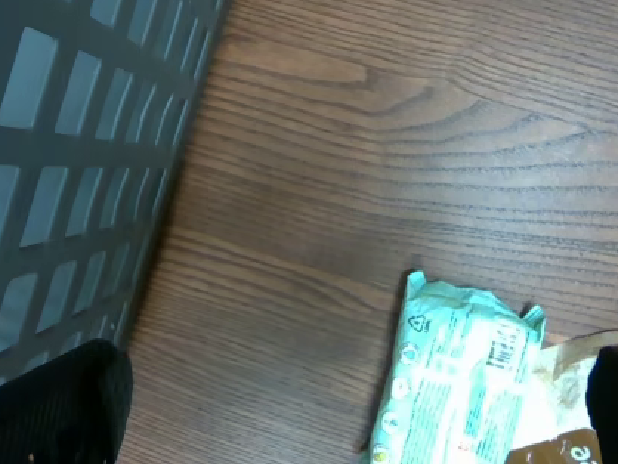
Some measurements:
[request] Left or right: where is the teal packet relative to the jaws?
[reply] Right.
[request] what move, relative to the hand itself, reaches the grey basket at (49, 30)
No need to be exact.
[reply] 8 centimetres to the left, 6 centimetres up, 7 centimetres forward.
[request] In gripper-forward terms, how far away is the teal packet from the tips? No need to be exact.
[reply] Approx. 13 centimetres.
